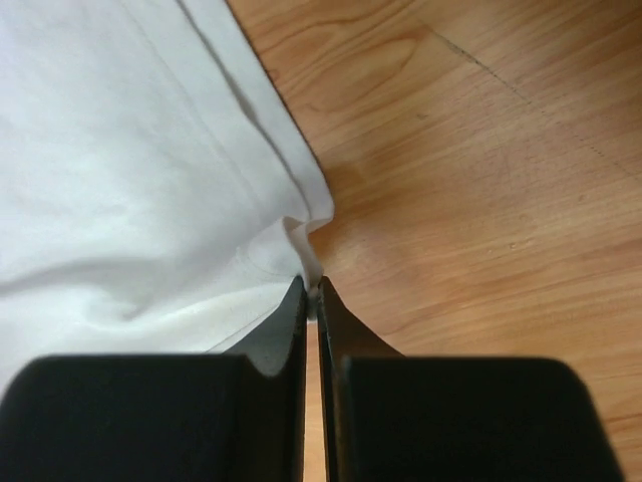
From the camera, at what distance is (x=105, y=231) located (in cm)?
19.8

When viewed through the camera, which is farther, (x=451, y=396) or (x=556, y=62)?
(x=556, y=62)

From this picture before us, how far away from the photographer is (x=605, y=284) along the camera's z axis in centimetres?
15.8

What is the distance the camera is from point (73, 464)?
0.094 feet

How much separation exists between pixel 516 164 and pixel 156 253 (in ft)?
0.553

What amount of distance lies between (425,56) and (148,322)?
0.628ft

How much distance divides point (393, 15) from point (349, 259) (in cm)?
9.8

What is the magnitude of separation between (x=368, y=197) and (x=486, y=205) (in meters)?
0.047

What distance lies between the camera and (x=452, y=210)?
158 mm

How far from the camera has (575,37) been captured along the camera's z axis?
124mm

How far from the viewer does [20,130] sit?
0.182 meters

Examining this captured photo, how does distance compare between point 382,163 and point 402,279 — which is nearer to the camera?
point 382,163

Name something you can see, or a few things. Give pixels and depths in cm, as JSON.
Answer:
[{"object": "white hem", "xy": [301, 216], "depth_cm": 17.3}]

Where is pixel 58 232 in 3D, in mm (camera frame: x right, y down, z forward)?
(-138, -4, 205)

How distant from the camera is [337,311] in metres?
0.109

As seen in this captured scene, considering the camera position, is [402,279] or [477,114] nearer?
[477,114]

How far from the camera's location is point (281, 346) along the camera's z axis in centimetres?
8.4

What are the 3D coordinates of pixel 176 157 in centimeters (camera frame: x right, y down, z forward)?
(-6.2, -3.6, 17.2)
